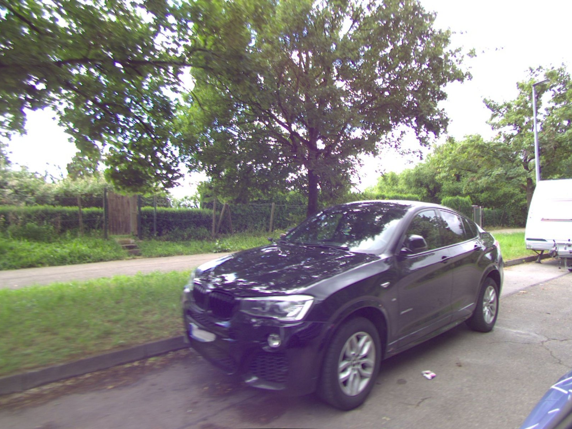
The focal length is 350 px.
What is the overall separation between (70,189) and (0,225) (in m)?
2.86

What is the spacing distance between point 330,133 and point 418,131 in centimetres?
201

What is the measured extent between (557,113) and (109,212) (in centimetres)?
1883

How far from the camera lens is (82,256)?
35.7 ft

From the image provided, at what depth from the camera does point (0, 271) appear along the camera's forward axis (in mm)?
9104

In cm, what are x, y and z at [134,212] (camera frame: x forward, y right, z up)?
(1280, -551, 6)

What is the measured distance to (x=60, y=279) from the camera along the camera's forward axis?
26.4ft

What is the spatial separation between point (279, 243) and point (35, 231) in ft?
33.8

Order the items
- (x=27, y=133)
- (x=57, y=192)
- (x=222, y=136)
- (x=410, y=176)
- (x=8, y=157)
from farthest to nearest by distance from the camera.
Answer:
(x=410, y=176) → (x=8, y=157) → (x=57, y=192) → (x=27, y=133) → (x=222, y=136)

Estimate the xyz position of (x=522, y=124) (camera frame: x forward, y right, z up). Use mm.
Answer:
(18264, 11991, 4399)

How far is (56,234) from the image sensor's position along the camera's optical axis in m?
11.4

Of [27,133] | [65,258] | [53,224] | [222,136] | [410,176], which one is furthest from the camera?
[410,176]

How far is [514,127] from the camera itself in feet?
58.7

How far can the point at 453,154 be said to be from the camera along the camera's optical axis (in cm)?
1808

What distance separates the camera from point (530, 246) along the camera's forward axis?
10.7 meters

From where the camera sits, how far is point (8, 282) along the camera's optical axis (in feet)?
24.8

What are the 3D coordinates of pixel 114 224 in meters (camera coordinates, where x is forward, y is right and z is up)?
(12.40, -6.05, -0.35)

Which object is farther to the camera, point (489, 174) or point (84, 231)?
point (489, 174)

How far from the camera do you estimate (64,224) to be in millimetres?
11813

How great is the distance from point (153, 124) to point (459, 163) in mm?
15613

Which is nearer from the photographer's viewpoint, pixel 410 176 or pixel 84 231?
pixel 84 231

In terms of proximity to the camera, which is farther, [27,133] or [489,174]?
[489,174]

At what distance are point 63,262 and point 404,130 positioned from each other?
32.9 feet
